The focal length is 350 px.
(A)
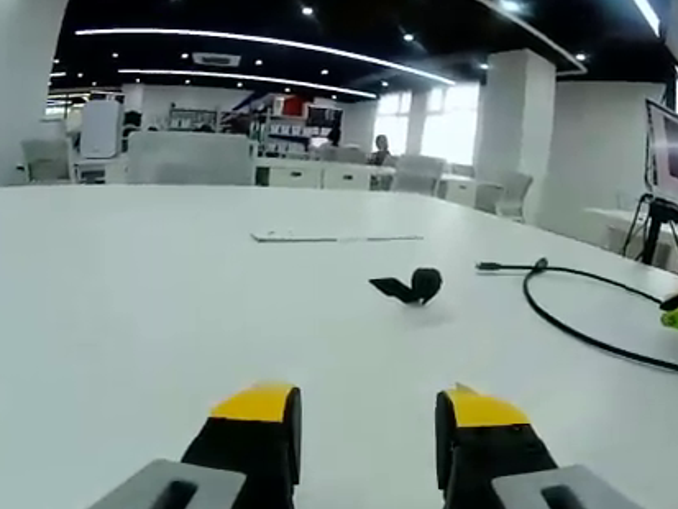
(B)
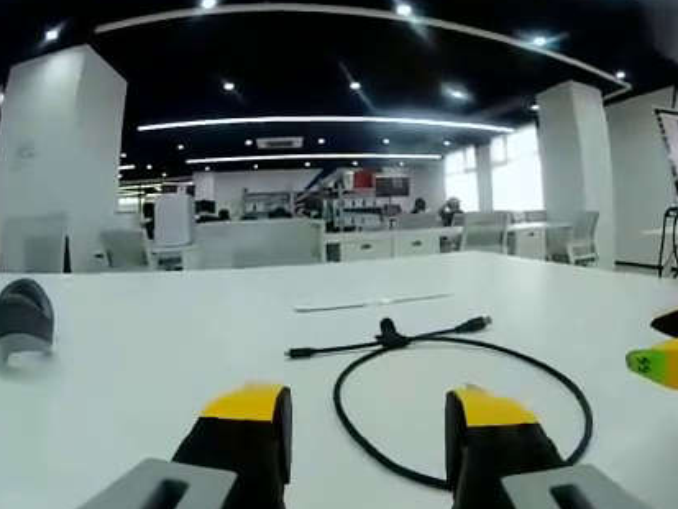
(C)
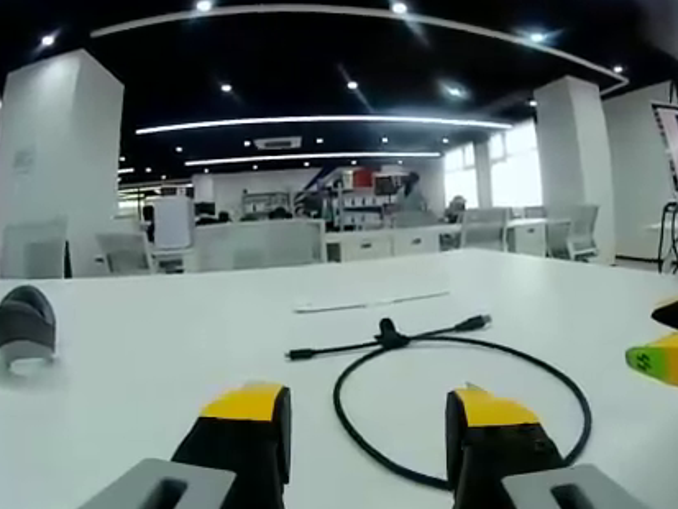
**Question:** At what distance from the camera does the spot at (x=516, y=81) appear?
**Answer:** 3853 mm

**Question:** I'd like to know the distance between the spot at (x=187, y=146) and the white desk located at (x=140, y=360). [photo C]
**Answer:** 5744 mm

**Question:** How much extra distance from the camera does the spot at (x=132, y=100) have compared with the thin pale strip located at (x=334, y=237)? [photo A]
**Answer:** 4566 mm

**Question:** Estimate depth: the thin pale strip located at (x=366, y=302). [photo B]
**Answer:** 619 mm

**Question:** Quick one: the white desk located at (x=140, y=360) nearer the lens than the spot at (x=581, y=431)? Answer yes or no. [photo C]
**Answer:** no

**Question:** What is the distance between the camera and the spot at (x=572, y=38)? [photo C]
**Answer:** 2550 mm

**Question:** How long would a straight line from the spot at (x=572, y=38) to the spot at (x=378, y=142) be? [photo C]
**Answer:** 3392 mm

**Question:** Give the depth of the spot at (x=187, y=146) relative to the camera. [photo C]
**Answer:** 5267 mm

